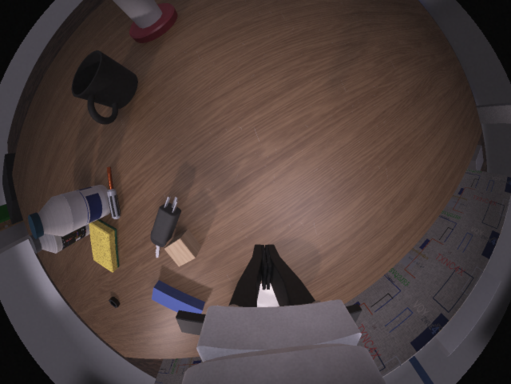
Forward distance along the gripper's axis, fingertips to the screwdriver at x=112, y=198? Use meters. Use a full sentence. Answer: The along-axis distance from the fingertips to the screwdriver at x=112, y=198 works out to 0.079 meters.
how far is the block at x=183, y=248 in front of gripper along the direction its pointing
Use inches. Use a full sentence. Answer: Along the tool axis, the block at x=183, y=248 sits beyond the tool tip by 2.5 inches.
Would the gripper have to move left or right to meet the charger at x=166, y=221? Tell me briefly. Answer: Measured against the claw, the charger at x=166, y=221 lies left.
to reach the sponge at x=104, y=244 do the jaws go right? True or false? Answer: false
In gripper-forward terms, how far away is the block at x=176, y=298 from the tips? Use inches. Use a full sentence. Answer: For the fingertips to be even with the block at x=176, y=298, the arm must advance 3.0 inches.
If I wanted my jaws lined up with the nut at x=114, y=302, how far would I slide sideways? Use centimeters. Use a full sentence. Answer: With respect to the gripper tips, the lateral displacement of the nut at x=114, y=302 is 33.7 centimeters to the left.
